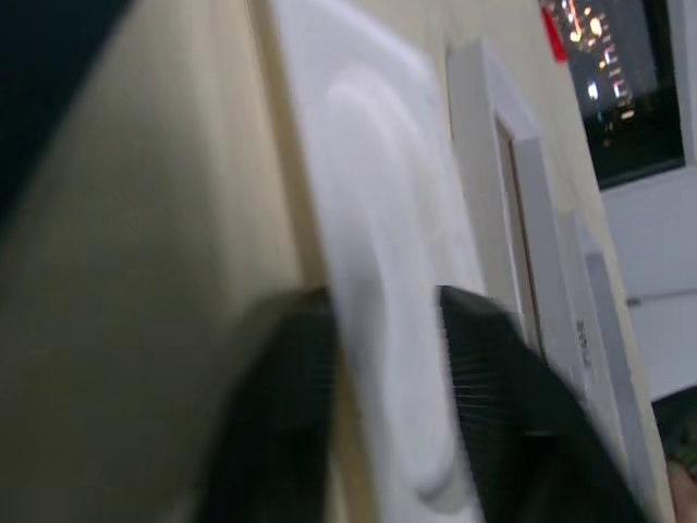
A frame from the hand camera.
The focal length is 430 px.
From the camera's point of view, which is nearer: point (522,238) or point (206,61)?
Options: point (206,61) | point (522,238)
point (206,61)
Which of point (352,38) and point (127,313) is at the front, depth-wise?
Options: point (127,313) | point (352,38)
point (127,313)
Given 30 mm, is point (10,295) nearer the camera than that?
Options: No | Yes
No
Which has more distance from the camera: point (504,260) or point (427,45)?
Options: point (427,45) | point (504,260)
point (427,45)
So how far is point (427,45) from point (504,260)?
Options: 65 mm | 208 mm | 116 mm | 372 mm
116 mm
